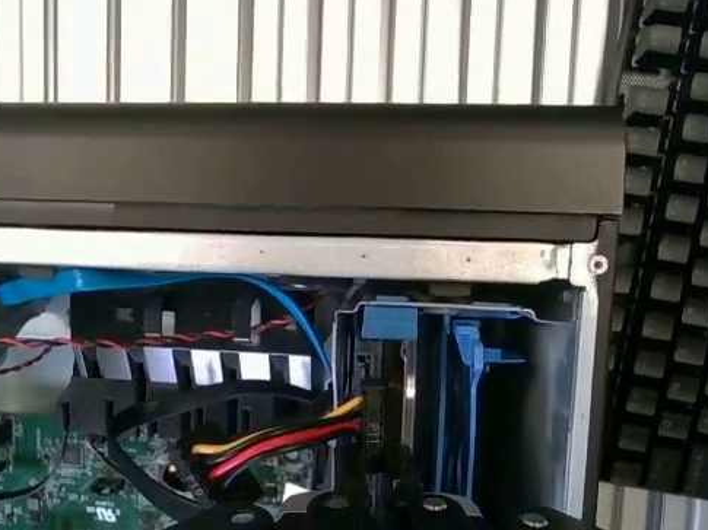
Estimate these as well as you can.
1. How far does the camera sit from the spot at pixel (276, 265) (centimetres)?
16.0 cm
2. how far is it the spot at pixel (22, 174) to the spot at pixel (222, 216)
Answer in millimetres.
61 mm
